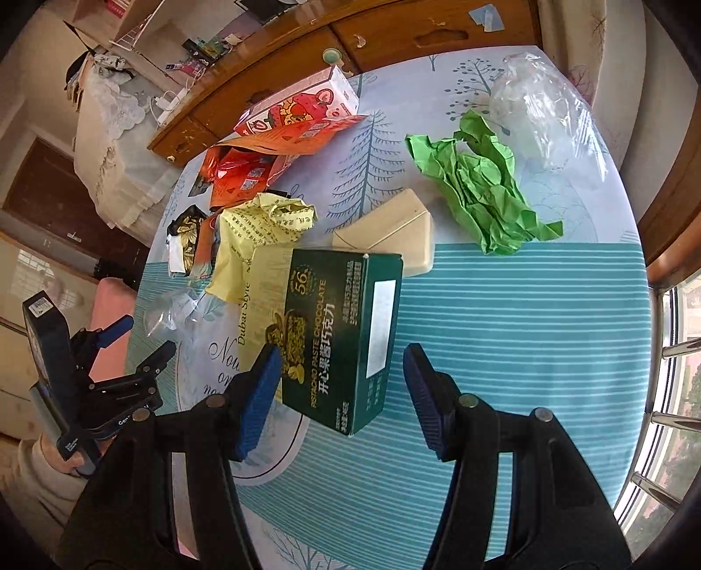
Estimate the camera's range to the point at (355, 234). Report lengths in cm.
Approx. 15.6 cm
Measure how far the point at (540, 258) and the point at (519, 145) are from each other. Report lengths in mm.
Approx. 80 mm
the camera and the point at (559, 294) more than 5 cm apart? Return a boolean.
True
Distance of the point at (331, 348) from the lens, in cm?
Approx. 11.5 cm
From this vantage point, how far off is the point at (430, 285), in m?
Approx. 0.148 m
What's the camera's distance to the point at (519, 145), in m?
Approx. 0.135 m
